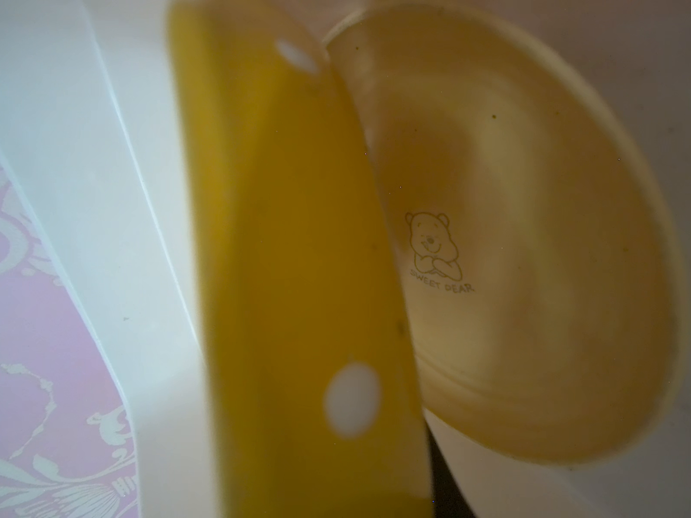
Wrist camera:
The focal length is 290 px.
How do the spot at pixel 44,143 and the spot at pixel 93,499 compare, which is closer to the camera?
The spot at pixel 44,143
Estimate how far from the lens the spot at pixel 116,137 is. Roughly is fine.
162 millimeters
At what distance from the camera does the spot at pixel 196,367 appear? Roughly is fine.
213 millimeters
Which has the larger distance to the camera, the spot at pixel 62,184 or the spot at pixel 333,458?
The spot at pixel 62,184
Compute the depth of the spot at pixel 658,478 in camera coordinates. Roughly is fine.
105 millimeters
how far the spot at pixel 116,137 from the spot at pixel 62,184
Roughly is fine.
34 millimeters
